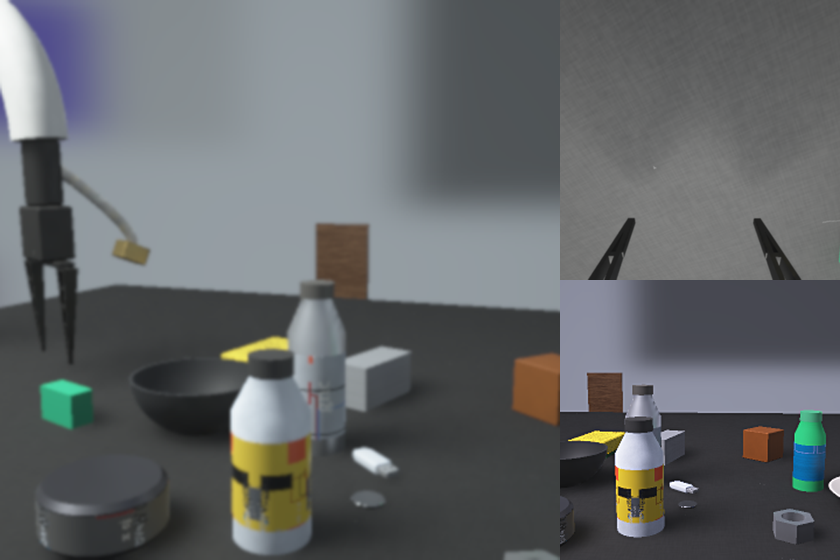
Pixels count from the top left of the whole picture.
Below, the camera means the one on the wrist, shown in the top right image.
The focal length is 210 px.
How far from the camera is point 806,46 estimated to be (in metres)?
0.13

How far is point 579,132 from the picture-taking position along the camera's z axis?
14.3cm

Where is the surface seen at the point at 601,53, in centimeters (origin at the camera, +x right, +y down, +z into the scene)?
(-5.9, -5.2, 12.5)

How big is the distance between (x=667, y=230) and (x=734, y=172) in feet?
0.25

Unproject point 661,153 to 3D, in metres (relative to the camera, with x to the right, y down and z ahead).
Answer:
(-0.028, 0.009, 0.150)

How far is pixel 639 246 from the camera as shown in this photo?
18.2cm

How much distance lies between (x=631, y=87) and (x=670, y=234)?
123mm

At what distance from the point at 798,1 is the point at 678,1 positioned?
6.5 centimetres

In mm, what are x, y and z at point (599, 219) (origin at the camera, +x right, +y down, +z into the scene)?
(-83, 66, 171)

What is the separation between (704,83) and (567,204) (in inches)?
5.66

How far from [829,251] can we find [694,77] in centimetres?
18.3

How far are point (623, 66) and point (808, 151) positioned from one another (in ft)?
0.44

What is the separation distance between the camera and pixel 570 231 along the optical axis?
0.17 meters

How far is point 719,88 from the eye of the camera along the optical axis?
13.4 centimetres

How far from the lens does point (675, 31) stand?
122mm

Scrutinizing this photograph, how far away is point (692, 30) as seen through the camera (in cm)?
12.2

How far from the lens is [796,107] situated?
0.14m

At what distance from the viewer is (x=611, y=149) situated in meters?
0.15
